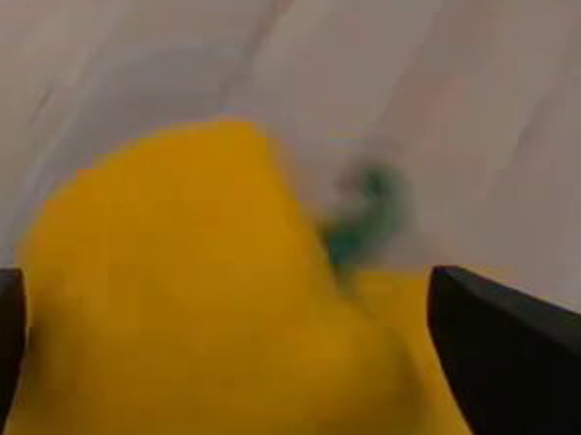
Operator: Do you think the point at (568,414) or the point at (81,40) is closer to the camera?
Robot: point at (568,414)
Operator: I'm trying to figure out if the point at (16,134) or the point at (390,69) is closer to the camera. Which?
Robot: point at (16,134)
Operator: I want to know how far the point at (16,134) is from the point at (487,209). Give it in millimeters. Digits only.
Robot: 164
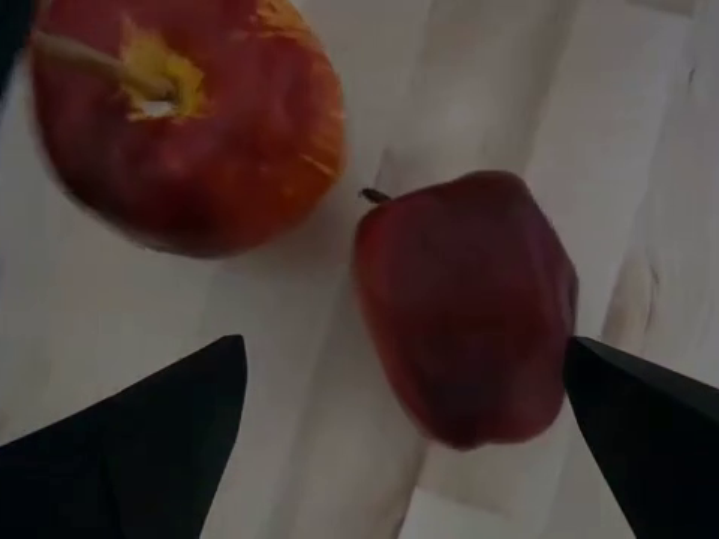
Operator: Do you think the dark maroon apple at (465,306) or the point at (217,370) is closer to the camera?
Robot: point at (217,370)
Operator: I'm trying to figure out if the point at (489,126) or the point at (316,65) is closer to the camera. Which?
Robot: point at (316,65)
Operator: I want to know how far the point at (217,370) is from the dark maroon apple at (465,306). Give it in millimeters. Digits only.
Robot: 56
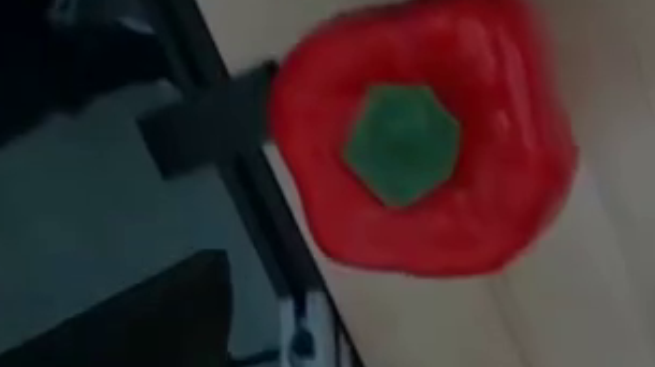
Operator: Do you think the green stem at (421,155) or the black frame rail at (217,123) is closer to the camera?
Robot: green stem
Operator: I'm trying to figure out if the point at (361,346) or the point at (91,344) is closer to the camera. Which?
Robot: point at (91,344)
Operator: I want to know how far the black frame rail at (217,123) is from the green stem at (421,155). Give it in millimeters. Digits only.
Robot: 114
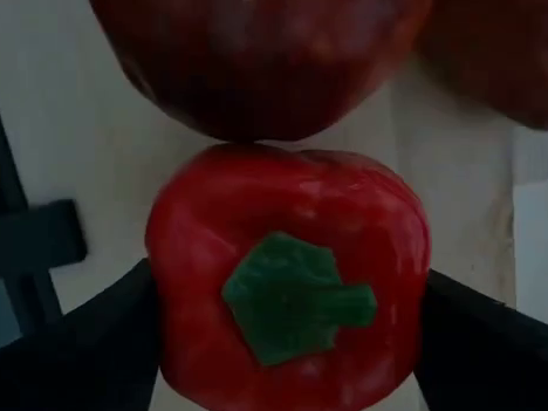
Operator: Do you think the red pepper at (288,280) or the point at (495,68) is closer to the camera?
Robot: red pepper at (288,280)
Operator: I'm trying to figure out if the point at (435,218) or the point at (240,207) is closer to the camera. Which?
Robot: point at (240,207)
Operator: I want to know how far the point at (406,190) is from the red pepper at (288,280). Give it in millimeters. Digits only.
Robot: 33
